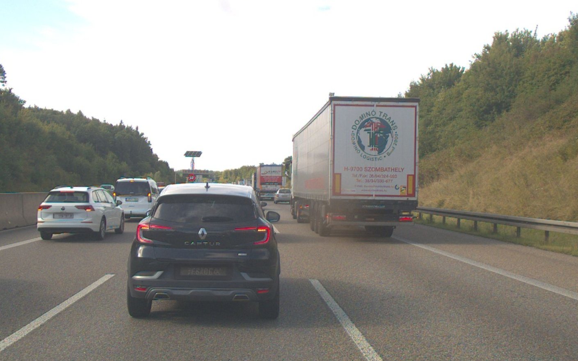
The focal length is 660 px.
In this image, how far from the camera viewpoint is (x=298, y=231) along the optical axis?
925 inches

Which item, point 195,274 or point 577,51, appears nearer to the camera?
point 195,274

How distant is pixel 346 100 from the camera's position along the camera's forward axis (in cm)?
1885

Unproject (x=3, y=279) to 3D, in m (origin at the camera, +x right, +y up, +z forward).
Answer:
(-4.71, -1.55, 10.72)

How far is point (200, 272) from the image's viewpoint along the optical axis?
7.22 meters

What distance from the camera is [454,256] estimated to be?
1564 centimetres

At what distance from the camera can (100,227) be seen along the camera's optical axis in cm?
1814

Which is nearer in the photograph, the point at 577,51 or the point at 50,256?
the point at 50,256

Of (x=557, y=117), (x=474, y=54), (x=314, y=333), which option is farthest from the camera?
(x=474, y=54)

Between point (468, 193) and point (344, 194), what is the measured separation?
22.0 metres

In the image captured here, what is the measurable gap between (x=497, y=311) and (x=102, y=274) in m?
6.53

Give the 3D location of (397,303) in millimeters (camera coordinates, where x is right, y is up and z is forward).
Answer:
(1480, -1611, 9194)

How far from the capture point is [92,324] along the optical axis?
730 centimetres

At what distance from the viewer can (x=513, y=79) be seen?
189ft

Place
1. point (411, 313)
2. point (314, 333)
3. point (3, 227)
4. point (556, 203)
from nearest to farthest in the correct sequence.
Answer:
point (314, 333) < point (411, 313) < point (3, 227) < point (556, 203)

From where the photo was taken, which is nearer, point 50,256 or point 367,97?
point 50,256

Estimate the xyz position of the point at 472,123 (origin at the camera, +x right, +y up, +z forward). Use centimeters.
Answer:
(1504, 445, 5545)

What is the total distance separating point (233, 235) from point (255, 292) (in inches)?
24.7

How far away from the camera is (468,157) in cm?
4775

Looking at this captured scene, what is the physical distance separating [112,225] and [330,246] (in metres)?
6.60

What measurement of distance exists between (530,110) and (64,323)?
43.9 metres

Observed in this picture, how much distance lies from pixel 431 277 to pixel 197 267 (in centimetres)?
580

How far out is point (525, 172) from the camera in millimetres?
35704
